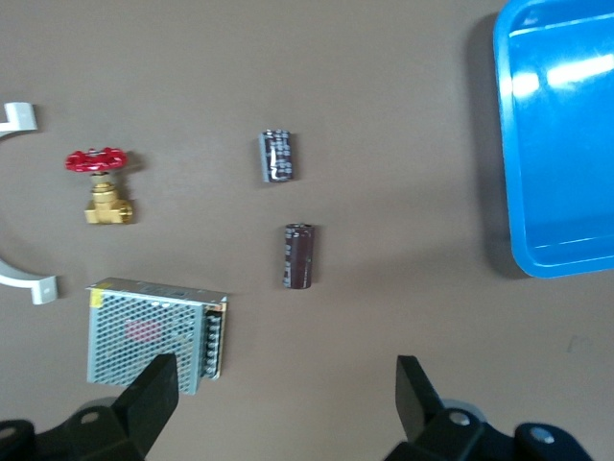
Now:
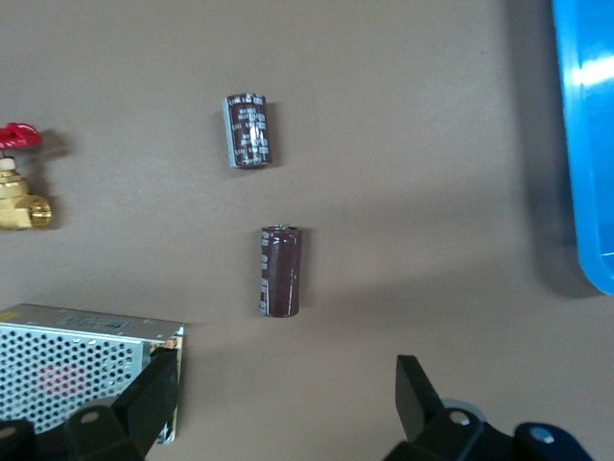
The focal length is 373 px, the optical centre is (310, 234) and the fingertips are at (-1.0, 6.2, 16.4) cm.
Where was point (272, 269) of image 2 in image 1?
[293, 255]
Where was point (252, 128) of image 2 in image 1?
[281, 155]
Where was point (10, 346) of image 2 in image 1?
[110, 306]
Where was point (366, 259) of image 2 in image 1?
[360, 247]
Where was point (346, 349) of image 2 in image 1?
[346, 313]
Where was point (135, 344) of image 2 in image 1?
[197, 306]
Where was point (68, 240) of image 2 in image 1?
[144, 231]
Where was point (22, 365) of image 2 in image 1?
[118, 319]
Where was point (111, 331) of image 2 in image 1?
[179, 297]
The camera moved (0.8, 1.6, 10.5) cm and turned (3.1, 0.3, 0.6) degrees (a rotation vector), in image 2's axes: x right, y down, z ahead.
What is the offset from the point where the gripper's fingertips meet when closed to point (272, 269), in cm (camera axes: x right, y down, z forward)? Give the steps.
Match in image 1: (293, 255)
Lens distortion: small
Without the rotation = (293, 255) rotated by (-3.1, -0.3, -0.6) degrees = (291, 276)
Parallax in x = 291 − 272 = 19 px
Pixels from centre = 291 − 310 = -19 px
Depth = (focal length × move right − pixels from centre × move ahead) ÷ parallax = (373 × 0.8 − (-19) × 10.5) ÷ 19 = (298.4 − (-199.5)) ÷ 19 = 497.9 ÷ 19 = 26.2 cm
Right of the camera = (x − centre x) × depth ÷ focal length = (272 − 310) × 26.2 ÷ 373 = -2.7 cm
Down from the camera = (y − centre y) × depth ÷ focal length = (269 − 234) × 26.2 ÷ 373 = 2.5 cm
Offset = (right, down, depth) − fingertips = (-2.7, 2.5, 26.2) − (-1.0, 6.2, 16.4) = (-1.7, -3.7, 9.8) cm
Between the fingers? no
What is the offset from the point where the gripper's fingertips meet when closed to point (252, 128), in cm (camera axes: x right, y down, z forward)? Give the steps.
Match in image 1: (281, 155)
Lens distortion: small
Without the rotation = (281, 155) rotated by (-3.1, -0.3, -0.6) degrees = (279, 176)
Parallax in y = 176 − 128 = 48 px
Pixels from centre = 176 − 234 = -58 px
Depth = (focal length × move down − pixels from centre × move ahead) ÷ parallax = (373 × 1.6 − (-58) × 10.5) ÷ 48 = (596.8 − (-609)) ÷ 48 = 1205.8 ÷ 48 = 25.1 cm
Right of the camera = (x − centre x) × depth ÷ focal length = (252 − 310) × 25.1 ÷ 373 = -3.9 cm
Down from the camera = (y − centre y) × depth ÷ focal length = (128 − 234) × 25.1 ÷ 373 = -7.1 cm
Offset = (right, down, depth) − fingertips = (-3.9, -7.1, 25.1) − (-1.0, 6.2, 16.4) = (-2.9, -13.3, 8.7) cm
Between the fingers? no
